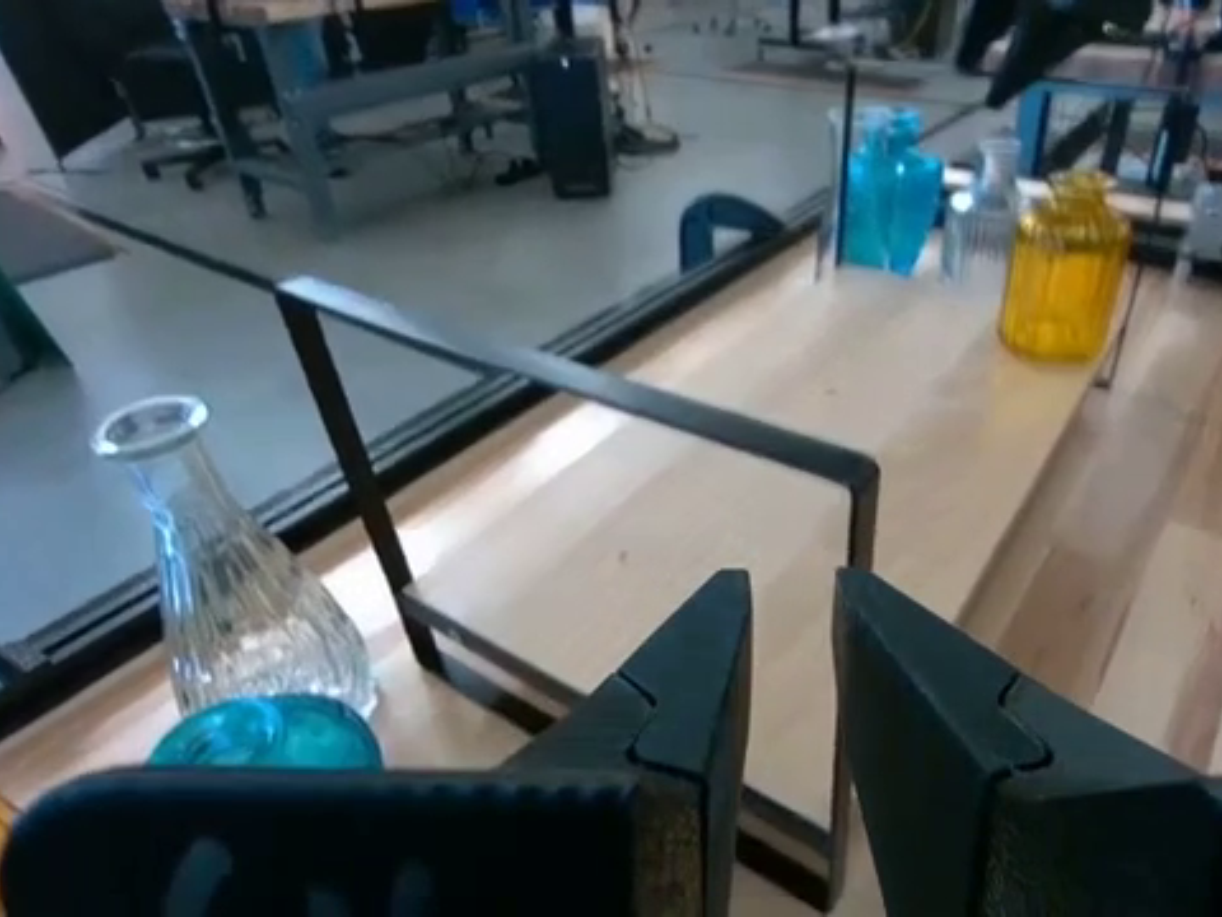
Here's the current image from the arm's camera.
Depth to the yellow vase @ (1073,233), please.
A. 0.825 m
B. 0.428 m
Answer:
B
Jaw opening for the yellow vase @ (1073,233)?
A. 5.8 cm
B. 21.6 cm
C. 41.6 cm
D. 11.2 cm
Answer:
A
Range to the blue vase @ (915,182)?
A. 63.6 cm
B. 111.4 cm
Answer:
A
